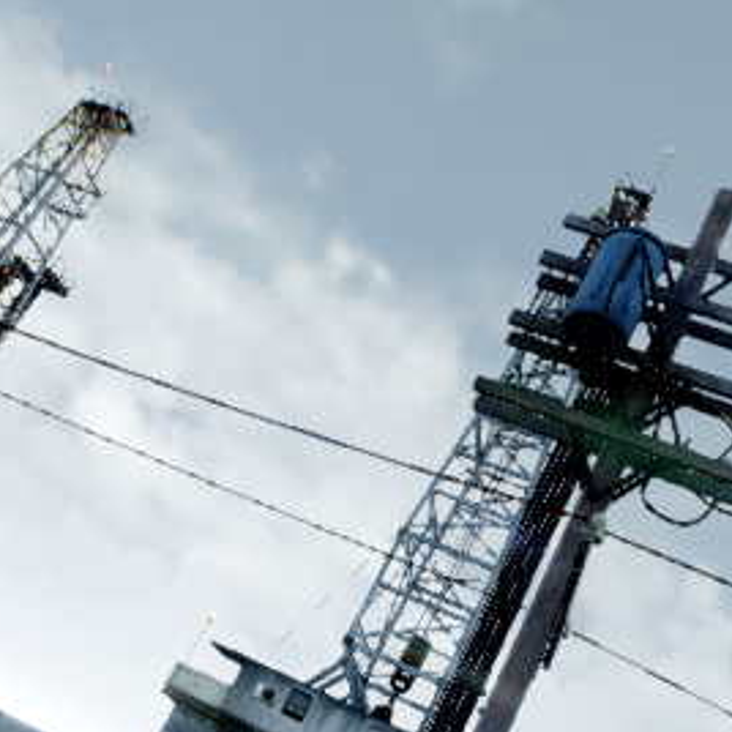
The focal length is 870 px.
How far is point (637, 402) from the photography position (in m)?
6.46

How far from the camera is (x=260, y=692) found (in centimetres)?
2482

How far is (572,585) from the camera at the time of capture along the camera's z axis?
5004 millimetres

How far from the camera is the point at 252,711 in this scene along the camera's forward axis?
24874 mm

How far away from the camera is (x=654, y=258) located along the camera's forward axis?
21.6ft

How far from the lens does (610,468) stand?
6.17m

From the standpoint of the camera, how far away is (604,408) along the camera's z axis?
122 ft
